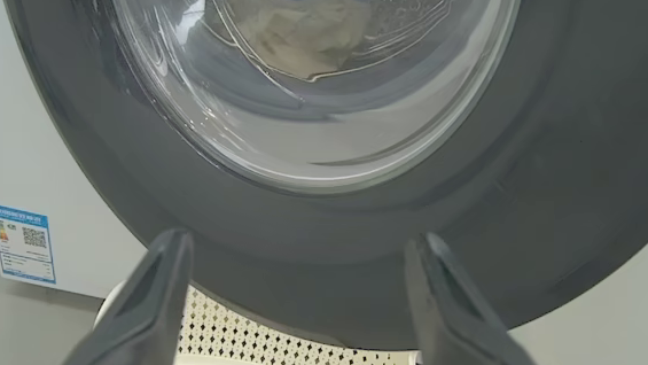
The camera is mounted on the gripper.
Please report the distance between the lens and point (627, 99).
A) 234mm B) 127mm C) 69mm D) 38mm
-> A) 234mm
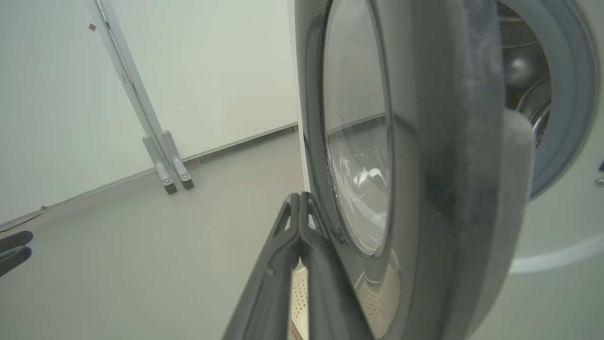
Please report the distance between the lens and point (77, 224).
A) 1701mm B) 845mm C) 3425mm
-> B) 845mm
